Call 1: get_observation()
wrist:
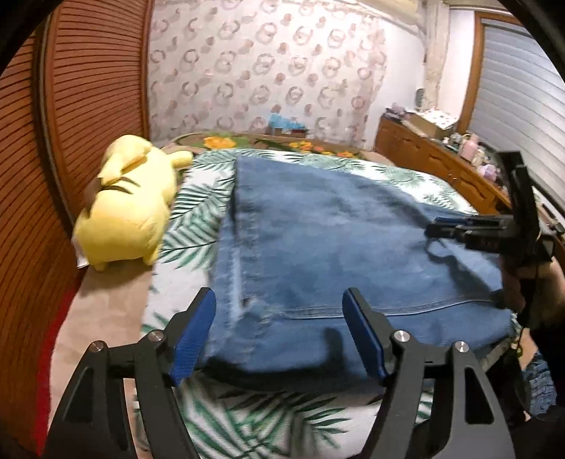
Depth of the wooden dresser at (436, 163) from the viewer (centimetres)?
132.5

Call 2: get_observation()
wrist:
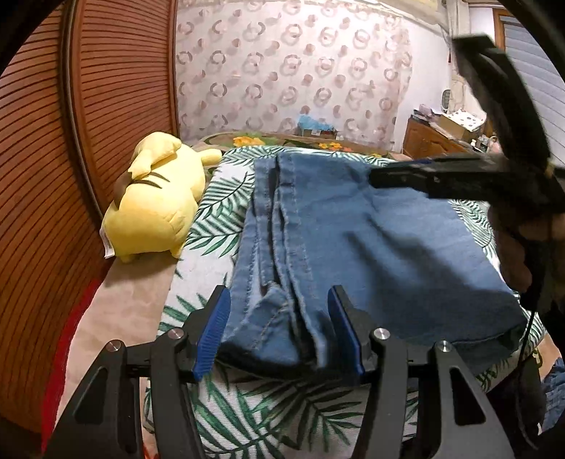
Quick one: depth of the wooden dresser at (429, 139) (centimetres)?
151.9

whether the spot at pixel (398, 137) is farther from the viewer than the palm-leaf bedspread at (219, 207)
Yep

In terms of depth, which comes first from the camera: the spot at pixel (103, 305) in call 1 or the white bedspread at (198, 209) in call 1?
white bedspread at (198, 209) in call 1

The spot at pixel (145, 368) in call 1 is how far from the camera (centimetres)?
5.1

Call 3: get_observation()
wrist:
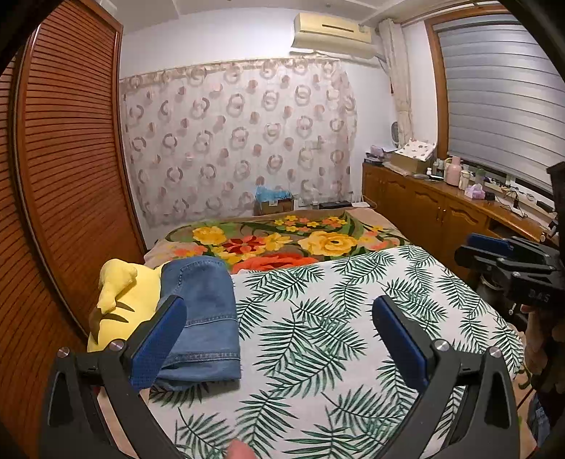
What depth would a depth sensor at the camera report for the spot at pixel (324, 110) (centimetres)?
181.3

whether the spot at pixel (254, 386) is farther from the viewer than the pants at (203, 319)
Nope

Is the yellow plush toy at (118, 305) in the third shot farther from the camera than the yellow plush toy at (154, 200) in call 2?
Yep

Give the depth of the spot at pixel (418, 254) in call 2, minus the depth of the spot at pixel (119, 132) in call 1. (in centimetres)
-45.4

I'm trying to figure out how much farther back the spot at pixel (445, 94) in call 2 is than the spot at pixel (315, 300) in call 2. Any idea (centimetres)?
132.3

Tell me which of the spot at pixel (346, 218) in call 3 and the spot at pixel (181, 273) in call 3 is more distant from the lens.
spot at pixel (346, 218) in call 3

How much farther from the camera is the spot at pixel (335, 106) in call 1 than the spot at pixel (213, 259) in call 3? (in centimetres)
137.5

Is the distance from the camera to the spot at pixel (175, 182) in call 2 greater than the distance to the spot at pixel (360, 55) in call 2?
Nope

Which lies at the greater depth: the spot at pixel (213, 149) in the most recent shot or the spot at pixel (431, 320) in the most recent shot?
spot at pixel (213, 149) in the most recent shot

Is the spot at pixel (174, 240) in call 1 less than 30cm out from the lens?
Yep

